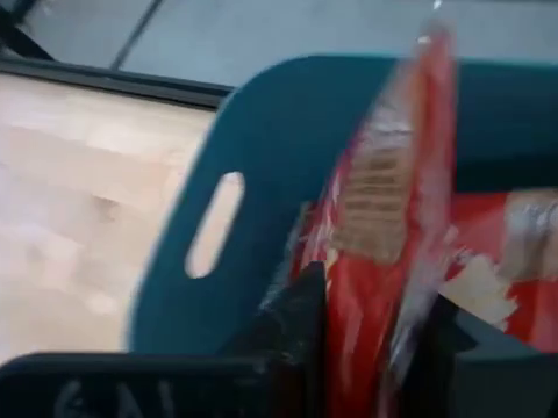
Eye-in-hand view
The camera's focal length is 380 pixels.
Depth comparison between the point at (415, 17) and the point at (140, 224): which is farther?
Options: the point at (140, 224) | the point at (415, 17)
the point at (415, 17)
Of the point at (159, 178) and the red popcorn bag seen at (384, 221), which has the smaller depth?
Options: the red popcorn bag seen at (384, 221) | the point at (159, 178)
the red popcorn bag seen at (384, 221)
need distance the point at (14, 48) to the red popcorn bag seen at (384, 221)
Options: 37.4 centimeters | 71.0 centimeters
71.0 centimeters
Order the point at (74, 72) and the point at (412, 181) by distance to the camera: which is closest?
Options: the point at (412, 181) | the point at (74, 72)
the point at (412, 181)
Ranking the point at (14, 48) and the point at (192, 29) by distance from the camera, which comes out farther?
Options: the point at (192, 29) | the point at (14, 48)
the point at (192, 29)
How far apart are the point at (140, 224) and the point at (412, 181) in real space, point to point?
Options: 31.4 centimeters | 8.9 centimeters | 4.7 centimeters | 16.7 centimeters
31.4 centimeters
